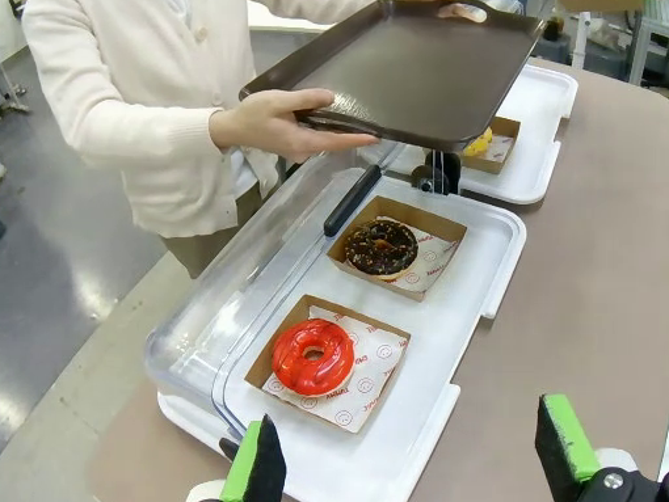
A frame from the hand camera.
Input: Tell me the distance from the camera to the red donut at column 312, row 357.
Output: 19.9 inches.
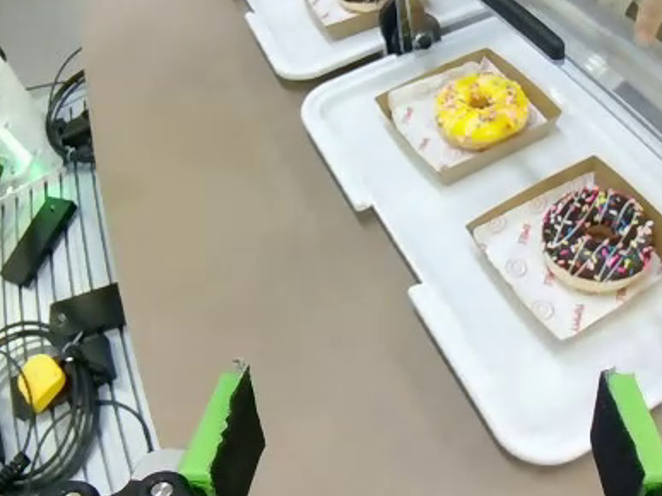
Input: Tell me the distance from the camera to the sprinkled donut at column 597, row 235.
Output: 19.0 inches.
